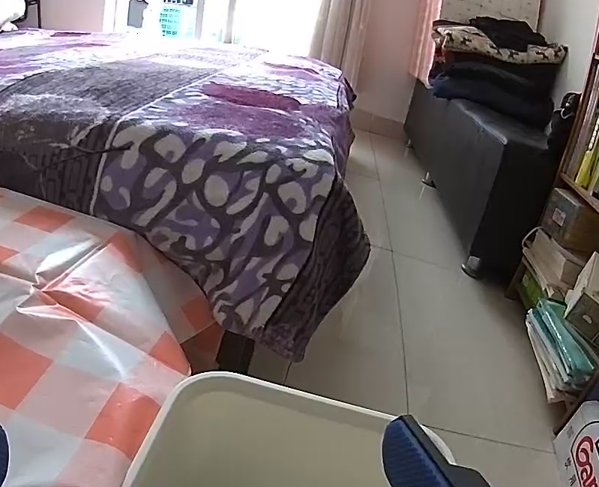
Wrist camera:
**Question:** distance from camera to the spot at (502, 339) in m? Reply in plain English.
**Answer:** The depth of the spot at (502, 339) is 0.985 m.

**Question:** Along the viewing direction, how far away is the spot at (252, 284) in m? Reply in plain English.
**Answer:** The spot at (252, 284) is at a depth of 0.512 m.

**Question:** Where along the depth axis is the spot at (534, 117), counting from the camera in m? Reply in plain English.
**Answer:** From where the picture was taken, the spot at (534, 117) is about 1.543 m away.

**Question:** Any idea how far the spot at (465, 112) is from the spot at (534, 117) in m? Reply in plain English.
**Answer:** The segment joining the spot at (465, 112) and the spot at (534, 117) has a length of 0.414 m.

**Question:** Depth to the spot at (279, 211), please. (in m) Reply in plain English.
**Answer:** The depth of the spot at (279, 211) is 0.525 m.

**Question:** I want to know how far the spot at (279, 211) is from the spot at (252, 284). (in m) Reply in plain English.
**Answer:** The distance separating the spot at (279, 211) and the spot at (252, 284) is roughly 0.088 m.

